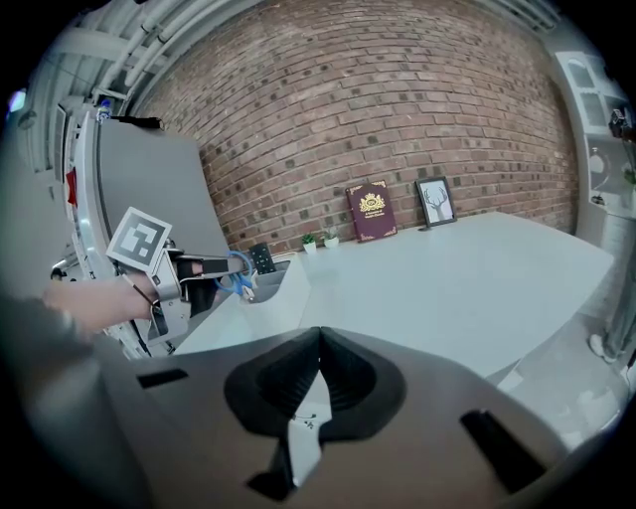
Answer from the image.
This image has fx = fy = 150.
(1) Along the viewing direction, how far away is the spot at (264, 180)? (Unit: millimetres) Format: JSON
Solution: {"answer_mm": 647}
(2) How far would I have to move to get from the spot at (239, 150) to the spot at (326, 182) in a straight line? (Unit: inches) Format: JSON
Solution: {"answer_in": 18.6}
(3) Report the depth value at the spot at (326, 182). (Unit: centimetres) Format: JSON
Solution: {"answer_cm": 61.7}
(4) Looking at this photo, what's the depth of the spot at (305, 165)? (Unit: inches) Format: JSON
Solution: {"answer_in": 23.7}
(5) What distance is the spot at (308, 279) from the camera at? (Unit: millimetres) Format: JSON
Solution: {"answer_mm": 434}
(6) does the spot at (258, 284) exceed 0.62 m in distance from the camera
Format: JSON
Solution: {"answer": false}
